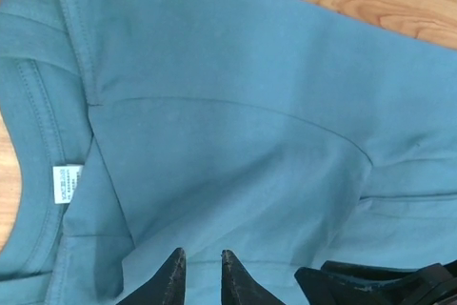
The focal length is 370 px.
For reaching the fabric at (268, 127), does the white label at (67, 176) go up or down in the picture? -> Up
In this wrist photo, which way must the white label at (67, 176) be shifted sideways to sit at the horizontal centre? -> Right
Determine if the white label at (67, 176) sits right or left of the fabric at (268, 127) in the picture. -> Left
Would the white label at (67, 176) be too wide to fit between fingers spread 3 cm apart? -> No
